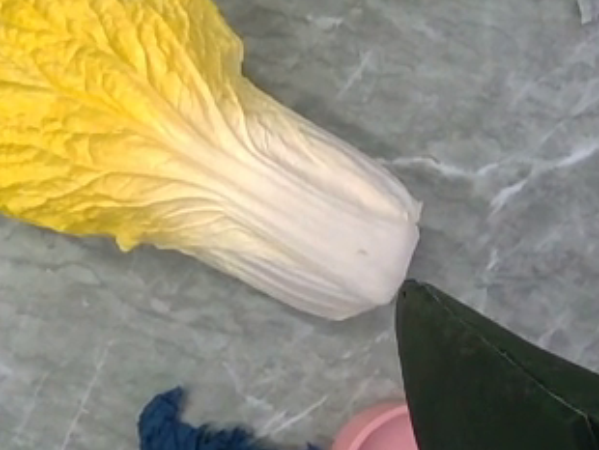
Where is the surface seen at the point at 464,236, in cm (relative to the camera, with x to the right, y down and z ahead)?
(8.0, 0.5, 38.7)

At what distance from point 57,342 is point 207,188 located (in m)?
0.130

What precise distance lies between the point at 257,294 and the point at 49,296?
0.334ft

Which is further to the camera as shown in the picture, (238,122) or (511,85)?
(511,85)

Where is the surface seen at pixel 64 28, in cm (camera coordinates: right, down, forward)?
(-8.3, -7.0, 25.9)

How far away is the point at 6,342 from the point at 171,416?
0.088 metres

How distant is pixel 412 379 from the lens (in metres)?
0.142

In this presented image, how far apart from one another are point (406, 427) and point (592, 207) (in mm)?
142

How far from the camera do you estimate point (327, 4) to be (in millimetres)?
374

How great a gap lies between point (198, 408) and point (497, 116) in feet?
0.674

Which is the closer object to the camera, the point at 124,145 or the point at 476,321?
the point at 476,321

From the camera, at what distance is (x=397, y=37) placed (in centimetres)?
37.9

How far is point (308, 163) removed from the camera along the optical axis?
30.5 cm

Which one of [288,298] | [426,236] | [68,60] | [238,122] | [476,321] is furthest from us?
[426,236]

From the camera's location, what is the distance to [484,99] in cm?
38.6

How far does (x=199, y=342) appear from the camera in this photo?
1.217 ft

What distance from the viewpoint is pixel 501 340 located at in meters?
0.112

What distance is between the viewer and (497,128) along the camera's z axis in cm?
38.8

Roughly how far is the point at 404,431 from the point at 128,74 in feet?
0.733

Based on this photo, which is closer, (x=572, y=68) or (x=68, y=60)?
(x=68, y=60)

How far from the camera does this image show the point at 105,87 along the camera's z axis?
0.271m

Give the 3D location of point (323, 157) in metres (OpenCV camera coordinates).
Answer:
(0.009, -0.027, 0.310)

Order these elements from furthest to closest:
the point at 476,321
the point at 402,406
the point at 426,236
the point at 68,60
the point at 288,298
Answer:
the point at 426,236
the point at 402,406
the point at 288,298
the point at 68,60
the point at 476,321
